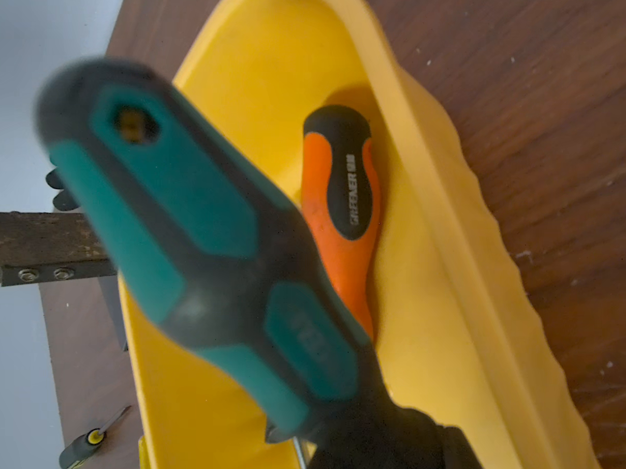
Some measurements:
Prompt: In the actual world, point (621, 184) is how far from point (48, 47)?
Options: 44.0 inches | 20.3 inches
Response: 20.3 inches

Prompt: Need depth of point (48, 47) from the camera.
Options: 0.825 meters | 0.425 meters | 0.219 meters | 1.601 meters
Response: 0.425 meters

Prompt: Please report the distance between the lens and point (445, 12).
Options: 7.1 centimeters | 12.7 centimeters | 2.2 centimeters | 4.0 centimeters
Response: 12.7 centimeters

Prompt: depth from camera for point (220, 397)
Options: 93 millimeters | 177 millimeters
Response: 177 millimeters

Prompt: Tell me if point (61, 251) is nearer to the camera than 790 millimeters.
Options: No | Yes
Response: Yes

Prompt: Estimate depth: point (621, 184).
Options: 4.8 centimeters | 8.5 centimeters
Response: 8.5 centimeters

